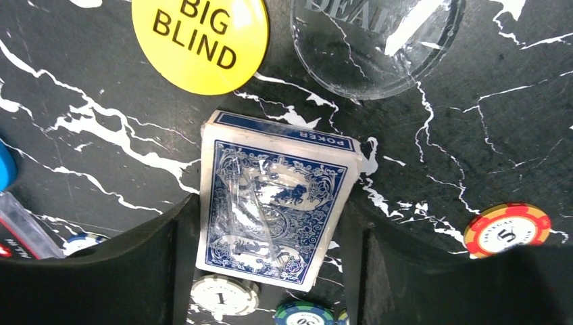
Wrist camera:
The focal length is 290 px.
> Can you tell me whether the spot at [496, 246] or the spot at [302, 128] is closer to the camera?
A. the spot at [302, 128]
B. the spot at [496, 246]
A
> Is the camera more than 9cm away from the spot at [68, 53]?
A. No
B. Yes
B
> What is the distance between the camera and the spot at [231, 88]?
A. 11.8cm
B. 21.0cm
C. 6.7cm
A
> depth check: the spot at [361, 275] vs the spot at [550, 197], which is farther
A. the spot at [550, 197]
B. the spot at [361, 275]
A
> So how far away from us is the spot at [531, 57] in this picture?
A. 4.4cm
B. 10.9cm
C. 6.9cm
B
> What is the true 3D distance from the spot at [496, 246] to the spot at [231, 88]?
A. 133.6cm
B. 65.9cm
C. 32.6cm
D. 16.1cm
D
